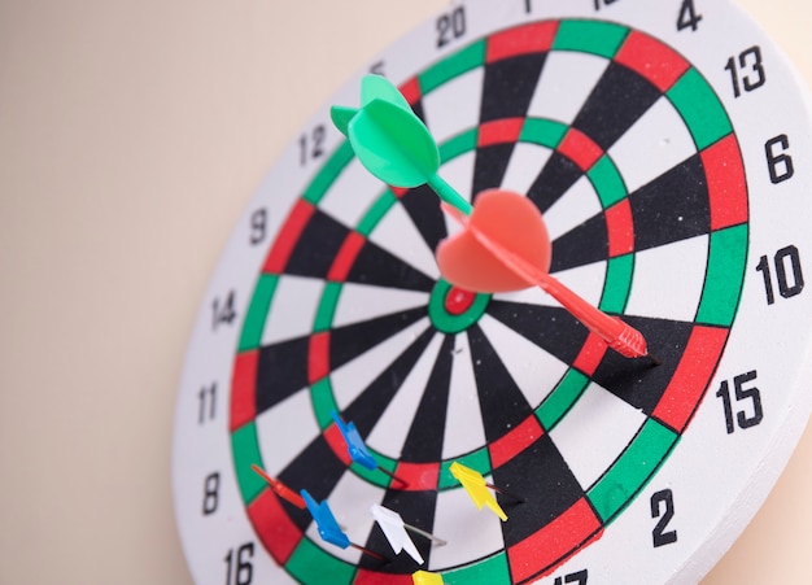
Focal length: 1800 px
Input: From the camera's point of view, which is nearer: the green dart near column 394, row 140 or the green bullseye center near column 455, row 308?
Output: green dart
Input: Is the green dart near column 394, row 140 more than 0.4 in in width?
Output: Yep.
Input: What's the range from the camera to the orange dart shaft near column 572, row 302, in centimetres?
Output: 56
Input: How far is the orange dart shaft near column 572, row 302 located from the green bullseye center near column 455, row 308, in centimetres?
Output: 11
